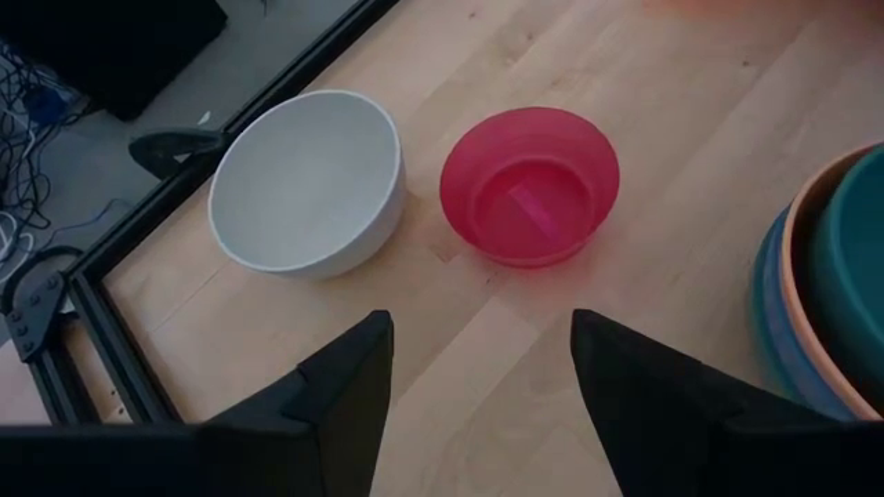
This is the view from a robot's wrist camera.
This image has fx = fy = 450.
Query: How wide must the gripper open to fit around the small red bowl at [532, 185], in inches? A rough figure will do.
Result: 5 inches.
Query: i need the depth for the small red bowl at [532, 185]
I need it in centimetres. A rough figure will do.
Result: 34 centimetres.
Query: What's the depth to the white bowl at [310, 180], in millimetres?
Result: 385 millimetres.
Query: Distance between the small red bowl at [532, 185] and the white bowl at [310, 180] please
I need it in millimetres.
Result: 189 millimetres.
